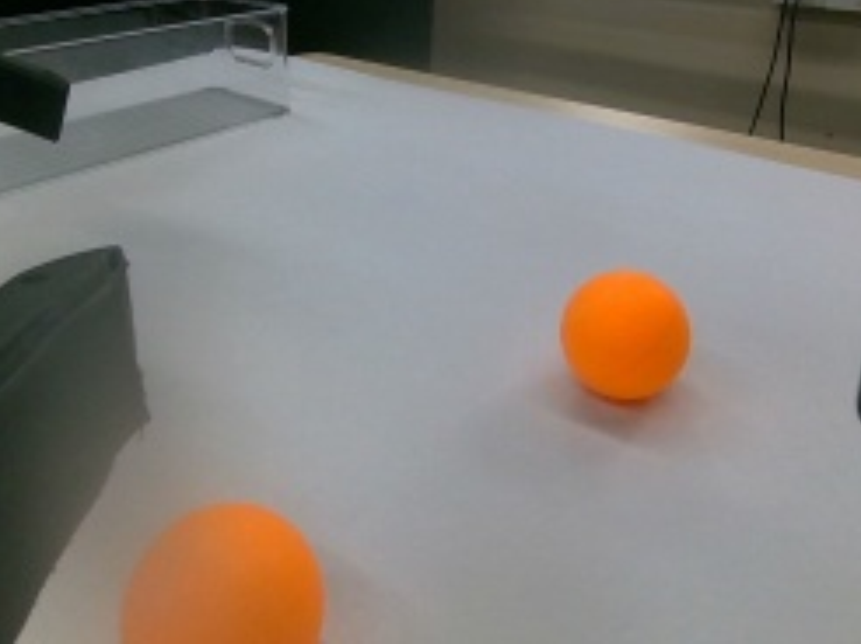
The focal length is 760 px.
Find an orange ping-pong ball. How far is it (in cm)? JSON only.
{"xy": [229, 575], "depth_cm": 14.3}
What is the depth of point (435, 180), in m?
0.41
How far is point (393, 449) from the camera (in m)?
0.22
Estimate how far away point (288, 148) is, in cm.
45.8
